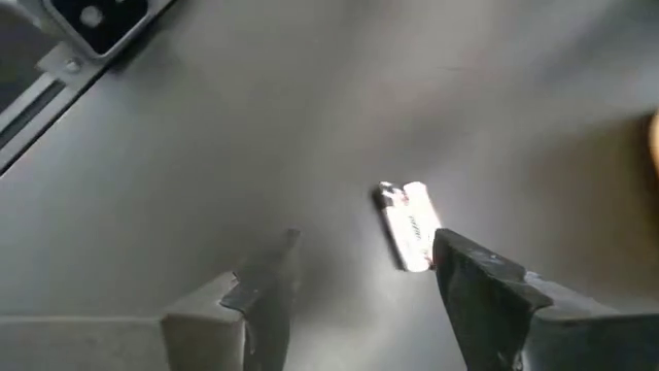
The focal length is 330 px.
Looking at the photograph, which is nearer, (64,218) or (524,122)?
(64,218)

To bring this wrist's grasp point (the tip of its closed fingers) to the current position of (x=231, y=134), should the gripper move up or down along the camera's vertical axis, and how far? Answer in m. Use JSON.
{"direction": "up", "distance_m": 0.050}

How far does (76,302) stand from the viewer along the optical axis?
169mm

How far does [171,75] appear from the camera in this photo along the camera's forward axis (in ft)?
0.656

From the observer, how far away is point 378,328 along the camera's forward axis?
19.2 centimetres

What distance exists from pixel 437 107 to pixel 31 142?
242 millimetres

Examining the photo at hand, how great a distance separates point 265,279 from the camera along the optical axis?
0.232 ft

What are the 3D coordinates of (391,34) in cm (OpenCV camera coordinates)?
(4.3, -10.6, 23.2)

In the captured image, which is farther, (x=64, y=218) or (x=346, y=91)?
(x=346, y=91)

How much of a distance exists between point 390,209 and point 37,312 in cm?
19.3

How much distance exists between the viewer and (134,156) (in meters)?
0.187

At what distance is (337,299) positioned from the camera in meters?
0.191

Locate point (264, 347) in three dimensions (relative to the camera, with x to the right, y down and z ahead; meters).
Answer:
(-0.014, 0.034, 0.071)

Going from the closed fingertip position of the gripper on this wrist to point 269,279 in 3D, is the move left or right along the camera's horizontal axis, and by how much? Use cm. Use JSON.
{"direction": "left", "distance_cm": 2.4}

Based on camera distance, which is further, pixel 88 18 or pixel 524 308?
pixel 88 18

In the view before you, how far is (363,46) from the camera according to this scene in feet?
0.742

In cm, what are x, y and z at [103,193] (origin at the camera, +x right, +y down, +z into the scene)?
(-12.5, 0.4, 18.1)

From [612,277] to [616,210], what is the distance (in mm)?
48

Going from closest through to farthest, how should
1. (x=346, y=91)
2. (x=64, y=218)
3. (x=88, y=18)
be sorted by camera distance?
(x=88, y=18) < (x=64, y=218) < (x=346, y=91)

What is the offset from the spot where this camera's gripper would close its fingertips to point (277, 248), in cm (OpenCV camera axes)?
(-2.4, -0.2, -2.2)

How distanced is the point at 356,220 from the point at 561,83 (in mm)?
193

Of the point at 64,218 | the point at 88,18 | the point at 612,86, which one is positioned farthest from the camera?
the point at 612,86

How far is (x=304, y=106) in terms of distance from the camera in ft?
0.691

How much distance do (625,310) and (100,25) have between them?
35.6cm

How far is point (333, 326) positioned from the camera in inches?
7.41

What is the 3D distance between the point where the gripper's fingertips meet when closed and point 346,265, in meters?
0.091

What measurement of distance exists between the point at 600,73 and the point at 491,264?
10.73 inches
